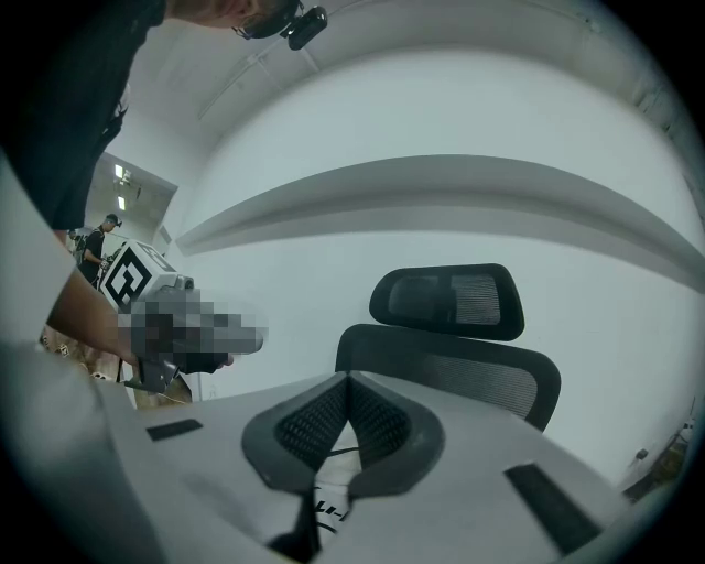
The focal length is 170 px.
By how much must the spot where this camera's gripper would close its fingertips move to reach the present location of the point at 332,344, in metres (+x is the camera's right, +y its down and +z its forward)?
(-0.065, 0.153, 0.429)

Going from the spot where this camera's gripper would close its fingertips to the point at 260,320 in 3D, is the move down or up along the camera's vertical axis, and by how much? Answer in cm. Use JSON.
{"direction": "down", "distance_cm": 11.7}

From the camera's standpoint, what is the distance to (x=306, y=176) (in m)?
0.48

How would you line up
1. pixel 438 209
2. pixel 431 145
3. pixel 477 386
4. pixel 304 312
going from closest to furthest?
pixel 477 386 → pixel 431 145 → pixel 438 209 → pixel 304 312

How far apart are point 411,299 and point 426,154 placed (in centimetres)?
37.8

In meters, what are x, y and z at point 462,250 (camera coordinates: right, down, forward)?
(0.306, -0.091, 0.418)

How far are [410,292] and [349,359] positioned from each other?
251 mm

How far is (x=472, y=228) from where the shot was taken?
16.22 inches

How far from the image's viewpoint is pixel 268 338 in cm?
66.4

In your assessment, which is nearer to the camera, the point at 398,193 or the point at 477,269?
the point at 477,269

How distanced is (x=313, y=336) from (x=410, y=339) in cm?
34.5

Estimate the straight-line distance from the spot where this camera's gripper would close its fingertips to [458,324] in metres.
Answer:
0.32

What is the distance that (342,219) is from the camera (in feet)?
1.92

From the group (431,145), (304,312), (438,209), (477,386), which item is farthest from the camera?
(304,312)

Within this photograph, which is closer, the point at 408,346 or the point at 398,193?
the point at 408,346

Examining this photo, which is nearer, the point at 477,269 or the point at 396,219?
the point at 477,269

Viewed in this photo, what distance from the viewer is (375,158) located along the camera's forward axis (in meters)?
0.40

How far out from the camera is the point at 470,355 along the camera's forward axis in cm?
28.4

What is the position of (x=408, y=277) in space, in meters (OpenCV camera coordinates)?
(0.144, -0.015, 0.427)

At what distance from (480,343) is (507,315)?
0.08 metres

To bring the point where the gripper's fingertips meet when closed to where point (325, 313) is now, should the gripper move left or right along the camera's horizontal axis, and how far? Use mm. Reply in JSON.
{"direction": "left", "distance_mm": 90}

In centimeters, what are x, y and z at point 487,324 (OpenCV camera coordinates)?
(26.4, 8.2, 27.2)

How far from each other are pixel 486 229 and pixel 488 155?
20.2 cm

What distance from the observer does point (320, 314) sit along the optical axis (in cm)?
57.1

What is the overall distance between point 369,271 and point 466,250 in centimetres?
29.4

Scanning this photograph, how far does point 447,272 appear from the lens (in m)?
0.37

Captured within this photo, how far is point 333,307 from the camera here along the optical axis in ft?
1.81
